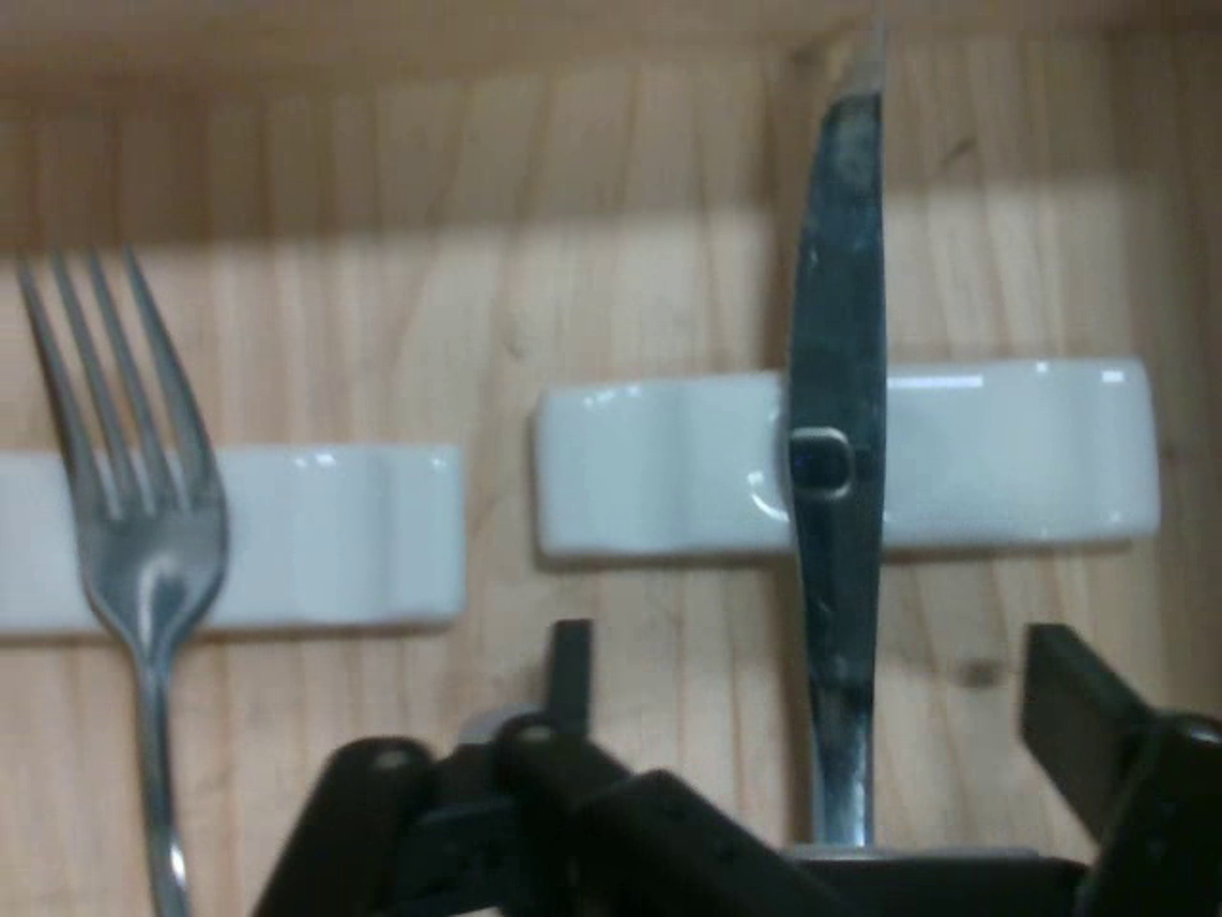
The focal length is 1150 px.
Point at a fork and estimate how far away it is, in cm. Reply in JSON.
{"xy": [149, 511], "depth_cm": 22.4}
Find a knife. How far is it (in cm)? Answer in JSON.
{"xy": [837, 335], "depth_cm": 22.2}
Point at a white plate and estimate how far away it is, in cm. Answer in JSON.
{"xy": [1012, 453], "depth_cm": 22.4}
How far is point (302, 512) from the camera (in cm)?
22.6
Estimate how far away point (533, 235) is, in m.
0.237
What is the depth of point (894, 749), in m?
0.226
